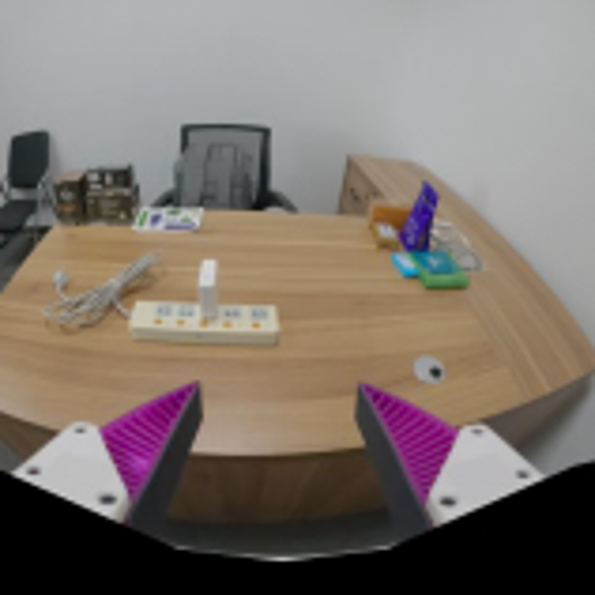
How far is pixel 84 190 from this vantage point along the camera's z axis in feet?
2.43

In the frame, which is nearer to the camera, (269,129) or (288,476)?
(288,476)

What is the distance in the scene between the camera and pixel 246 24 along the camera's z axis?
1.34 m

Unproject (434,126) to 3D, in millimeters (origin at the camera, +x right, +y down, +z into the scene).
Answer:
(768, -912, 1512)

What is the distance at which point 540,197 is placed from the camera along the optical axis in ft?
3.03

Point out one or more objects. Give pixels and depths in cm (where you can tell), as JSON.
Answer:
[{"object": "white power strip", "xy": [201, 321], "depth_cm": 55.5}, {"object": "white charger", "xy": [209, 276], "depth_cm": 52.5}, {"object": "wooden table", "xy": [314, 370], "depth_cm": 55.3}, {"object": "pale cable", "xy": [96, 299]}]

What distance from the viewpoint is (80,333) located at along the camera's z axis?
1.704 feet

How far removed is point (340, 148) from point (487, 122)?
3.337 ft

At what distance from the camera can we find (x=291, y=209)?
4.357 feet

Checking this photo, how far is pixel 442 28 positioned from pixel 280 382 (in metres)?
1.91

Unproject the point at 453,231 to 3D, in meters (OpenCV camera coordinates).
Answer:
(0.552, -0.218, 1.050)

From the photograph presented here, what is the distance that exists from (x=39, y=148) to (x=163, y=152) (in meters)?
0.89

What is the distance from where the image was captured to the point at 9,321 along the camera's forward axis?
1.580 feet

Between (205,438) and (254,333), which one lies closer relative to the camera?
(205,438)

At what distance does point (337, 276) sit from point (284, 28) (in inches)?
62.40

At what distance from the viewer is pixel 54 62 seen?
1.16 m

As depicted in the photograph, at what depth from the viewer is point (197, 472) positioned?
489 millimetres

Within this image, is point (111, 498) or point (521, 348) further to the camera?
point (521, 348)
